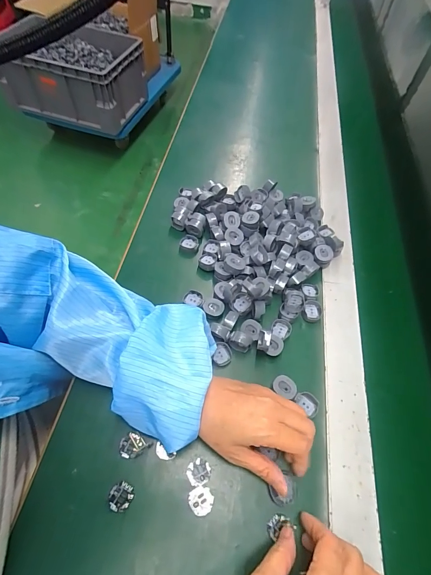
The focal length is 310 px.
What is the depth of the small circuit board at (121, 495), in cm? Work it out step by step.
Opposite edges: (121, 481), (121, 512)
Real span ≈ 3.1 cm
Span in pixels = 512 − 481 = 31 px
Depth = focal length × real span / span in pixels = 310 × 3.1 / 31 = 31.0 cm
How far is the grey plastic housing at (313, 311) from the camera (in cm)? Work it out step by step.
Opposite edges: (311, 300), (311, 322)
Real span ≈ 3.1 cm
Span in pixels = 322 − 300 = 22 px
Depth = focal length × real span / span in pixels = 310 × 3.1 / 22 = 43.7 cm
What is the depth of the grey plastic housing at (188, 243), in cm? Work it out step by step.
Opposite edges: (179, 244), (199, 244)
Real span ≈ 3.1 cm
Span in pixels = 199 − 179 = 20 px
Depth = focal length × real span / span in pixels = 310 × 3.1 / 20 = 48.0 cm
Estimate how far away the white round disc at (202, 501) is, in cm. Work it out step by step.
Opposite edges: (201, 485), (201, 517)
Real span ≈ 3.1 cm
Span in pixels = 517 − 485 = 32 px
Depth = focal length × real span / span in pixels = 310 × 3.1 / 32 = 30.0 cm
